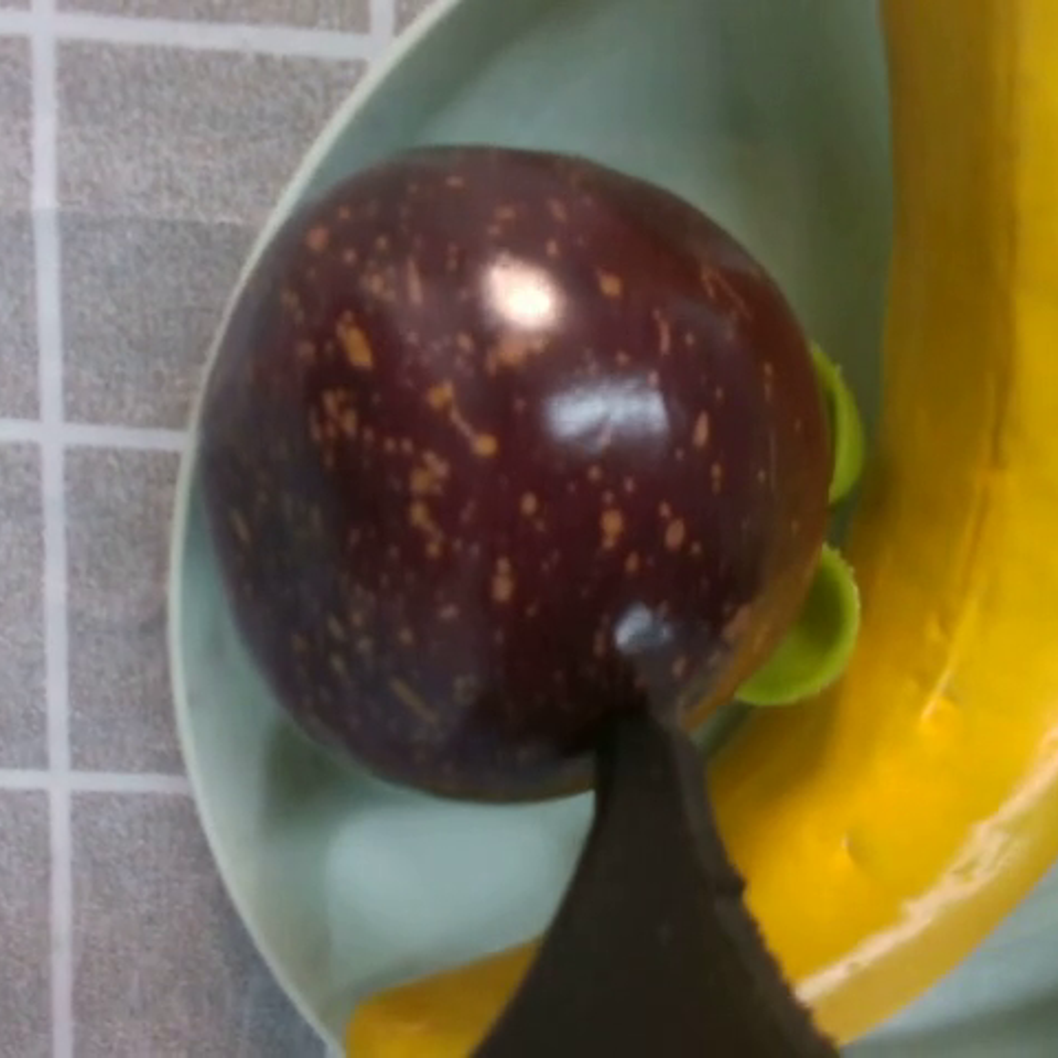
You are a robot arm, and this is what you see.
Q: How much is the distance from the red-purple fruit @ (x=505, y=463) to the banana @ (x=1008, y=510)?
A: 5.5 cm
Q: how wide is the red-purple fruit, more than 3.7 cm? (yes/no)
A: Yes
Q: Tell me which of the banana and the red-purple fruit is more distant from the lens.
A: The banana
